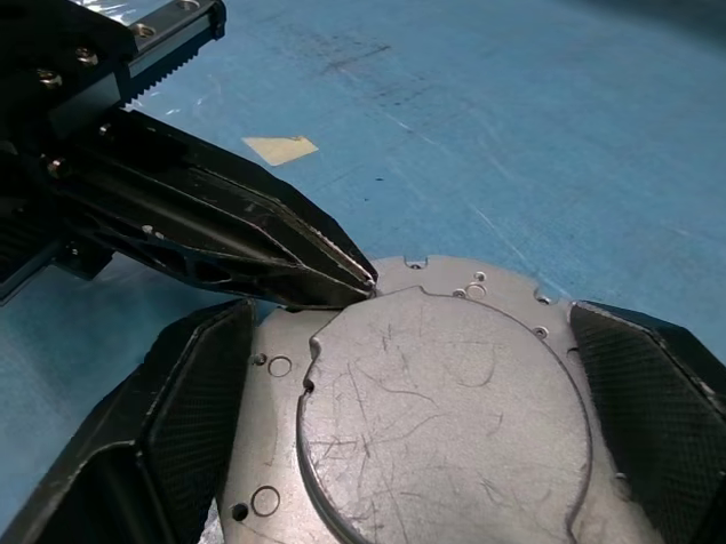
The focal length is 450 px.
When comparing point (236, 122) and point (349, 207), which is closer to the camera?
point (349, 207)

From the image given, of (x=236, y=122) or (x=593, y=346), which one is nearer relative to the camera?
(x=593, y=346)

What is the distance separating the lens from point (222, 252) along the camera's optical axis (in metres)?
0.097

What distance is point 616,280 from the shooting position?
0.166 m

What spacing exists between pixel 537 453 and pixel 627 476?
16 millimetres

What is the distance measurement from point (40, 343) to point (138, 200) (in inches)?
3.30

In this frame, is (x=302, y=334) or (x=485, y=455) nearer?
(x=485, y=455)

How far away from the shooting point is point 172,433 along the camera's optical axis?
63mm

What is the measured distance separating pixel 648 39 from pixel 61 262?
367mm

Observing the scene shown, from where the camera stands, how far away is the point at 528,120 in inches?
9.20

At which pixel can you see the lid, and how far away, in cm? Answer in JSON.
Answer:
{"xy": [443, 421], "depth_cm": 8.1}

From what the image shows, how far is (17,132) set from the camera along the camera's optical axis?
0.279 ft

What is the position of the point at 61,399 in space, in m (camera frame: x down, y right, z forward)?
(0.039, -0.091, 0.135)

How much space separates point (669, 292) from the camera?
0.163 meters

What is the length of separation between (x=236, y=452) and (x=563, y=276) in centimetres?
13.3

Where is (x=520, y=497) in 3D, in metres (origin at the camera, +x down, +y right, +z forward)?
(0.037, 0.026, 0.073)

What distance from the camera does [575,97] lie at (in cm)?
25.2

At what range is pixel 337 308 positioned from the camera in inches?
4.16
